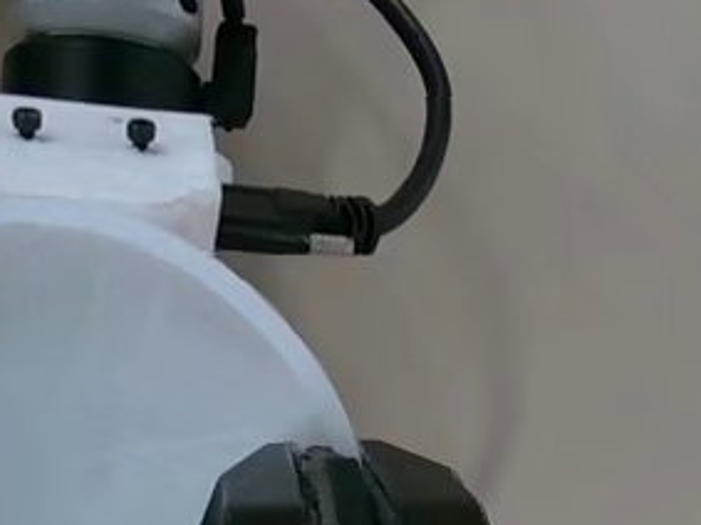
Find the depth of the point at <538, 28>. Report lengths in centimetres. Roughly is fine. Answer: Approximately 30 cm.
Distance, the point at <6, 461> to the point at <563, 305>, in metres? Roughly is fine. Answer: Approximately 0.20 m.
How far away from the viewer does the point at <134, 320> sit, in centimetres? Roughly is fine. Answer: Approximately 10 cm.
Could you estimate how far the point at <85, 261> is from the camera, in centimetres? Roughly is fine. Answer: Approximately 10 cm.
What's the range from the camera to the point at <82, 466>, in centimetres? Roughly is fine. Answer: Approximately 11 cm.
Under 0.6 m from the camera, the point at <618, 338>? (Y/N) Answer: Y.
